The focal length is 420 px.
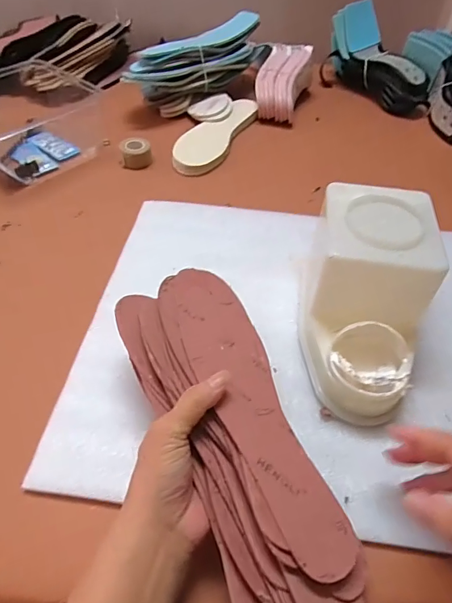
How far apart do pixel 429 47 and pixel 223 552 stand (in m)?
0.838

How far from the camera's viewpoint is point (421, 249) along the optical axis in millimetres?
360

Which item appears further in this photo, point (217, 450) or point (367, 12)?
point (367, 12)

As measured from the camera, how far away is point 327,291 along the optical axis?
0.368 meters

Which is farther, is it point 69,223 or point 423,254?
point 69,223

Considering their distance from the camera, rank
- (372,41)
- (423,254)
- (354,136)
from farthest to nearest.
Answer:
(372,41) > (354,136) > (423,254)

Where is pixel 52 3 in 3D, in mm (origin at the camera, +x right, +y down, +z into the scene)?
(-370, -636, 901)

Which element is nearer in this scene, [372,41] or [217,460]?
[217,460]

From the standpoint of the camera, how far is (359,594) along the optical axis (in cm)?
26.7

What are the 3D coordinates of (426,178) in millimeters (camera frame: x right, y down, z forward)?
(307, -189, 647)

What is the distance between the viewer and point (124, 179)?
2.019 ft

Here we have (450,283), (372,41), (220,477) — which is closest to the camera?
(220,477)

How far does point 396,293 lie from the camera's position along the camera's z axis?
0.360 m

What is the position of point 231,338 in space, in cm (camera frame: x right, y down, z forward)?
(0.5, 3.0, 34.9)

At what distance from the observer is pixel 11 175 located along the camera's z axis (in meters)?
0.590

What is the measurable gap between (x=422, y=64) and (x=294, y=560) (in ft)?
2.669

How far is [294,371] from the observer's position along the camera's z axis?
0.401 m

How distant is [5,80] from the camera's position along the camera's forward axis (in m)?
0.763

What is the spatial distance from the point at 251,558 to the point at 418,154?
0.633m

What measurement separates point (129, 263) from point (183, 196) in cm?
17.1

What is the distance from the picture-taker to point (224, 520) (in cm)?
27.0

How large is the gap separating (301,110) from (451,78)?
0.843 ft

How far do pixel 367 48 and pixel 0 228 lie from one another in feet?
2.377
